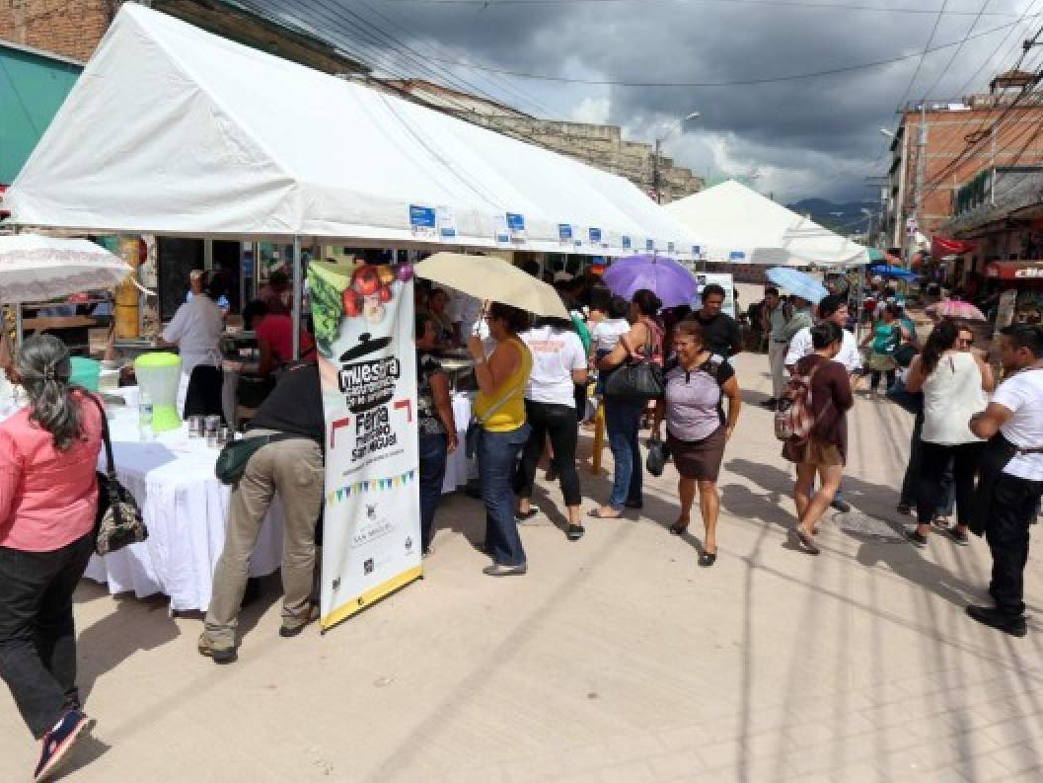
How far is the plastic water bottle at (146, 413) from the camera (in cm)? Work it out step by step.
Edges: (142, 389), (145, 437)
True size ≈ 30.3 cm
Size in pixels = √((145 - 142)² + (437 - 389)²) = 48 px
Focal length ≈ 740 px
Distance = focal length · true size / size in pixels = 740 · 30.3 / 48 = 467.1 cm
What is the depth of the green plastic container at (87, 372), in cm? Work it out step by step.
Edges: (86, 357), (86, 390)
True size ≈ 20.9 cm
Size in pixels = 390 - 357 = 33 px
Distance = focal length · true size / size in pixels = 740 · 20.9 / 33 = 468.7 cm
